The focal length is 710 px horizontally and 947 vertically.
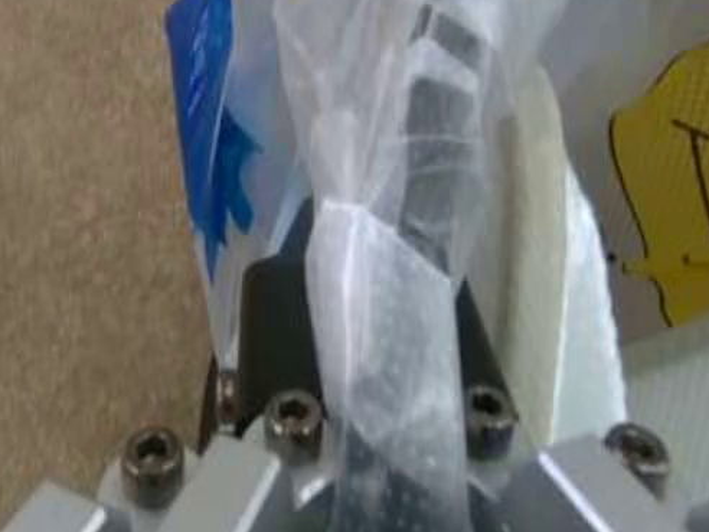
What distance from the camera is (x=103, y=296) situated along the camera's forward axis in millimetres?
377

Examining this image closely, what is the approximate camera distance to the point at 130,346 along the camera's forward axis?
374mm

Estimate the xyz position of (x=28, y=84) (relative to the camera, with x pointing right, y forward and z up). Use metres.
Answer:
(-0.194, 0.398, 0.081)

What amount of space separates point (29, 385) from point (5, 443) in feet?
0.082

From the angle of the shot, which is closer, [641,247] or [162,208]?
[641,247]

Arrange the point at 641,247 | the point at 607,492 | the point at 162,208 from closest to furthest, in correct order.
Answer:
the point at 607,492, the point at 641,247, the point at 162,208

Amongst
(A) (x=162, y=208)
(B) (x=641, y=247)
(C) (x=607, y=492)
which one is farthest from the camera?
(A) (x=162, y=208)

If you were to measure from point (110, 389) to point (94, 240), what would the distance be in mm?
66

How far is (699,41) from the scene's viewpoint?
0.691 ft

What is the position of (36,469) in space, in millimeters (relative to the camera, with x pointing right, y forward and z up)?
(-163, 344, -78)

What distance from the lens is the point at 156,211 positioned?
0.399m

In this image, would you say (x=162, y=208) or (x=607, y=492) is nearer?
(x=607, y=492)

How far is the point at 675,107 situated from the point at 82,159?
306 mm

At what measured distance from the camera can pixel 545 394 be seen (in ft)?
0.435

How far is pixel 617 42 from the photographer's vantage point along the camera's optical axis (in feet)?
0.695

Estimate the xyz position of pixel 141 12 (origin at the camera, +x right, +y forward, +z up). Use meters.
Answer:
(-0.135, 0.431, 0.121)

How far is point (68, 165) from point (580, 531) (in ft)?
1.206

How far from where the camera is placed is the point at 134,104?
1.355 feet

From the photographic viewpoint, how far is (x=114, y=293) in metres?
0.379

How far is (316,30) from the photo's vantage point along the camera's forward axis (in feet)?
0.392

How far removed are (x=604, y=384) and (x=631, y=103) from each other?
0.123 metres

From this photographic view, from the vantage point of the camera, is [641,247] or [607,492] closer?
[607,492]

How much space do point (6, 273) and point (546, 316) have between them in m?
0.322
